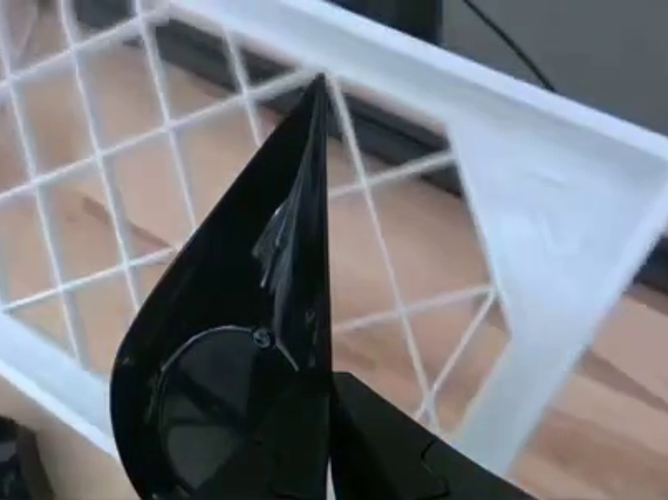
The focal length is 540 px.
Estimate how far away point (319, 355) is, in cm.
10.8
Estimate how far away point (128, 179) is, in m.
0.342
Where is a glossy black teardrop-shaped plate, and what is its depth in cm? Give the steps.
Pixel: (229, 333)
Opposite edges: (183, 250), (330, 363)
Size in pixels = sqrt((330 - 183)**2 + (363 - 250)**2) = 185 px
True size ~ 3.8 cm
Distance = focal length * true size / size in pixels = 540 * 3.8 / 185 = 11.1 cm
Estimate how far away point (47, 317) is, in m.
0.357
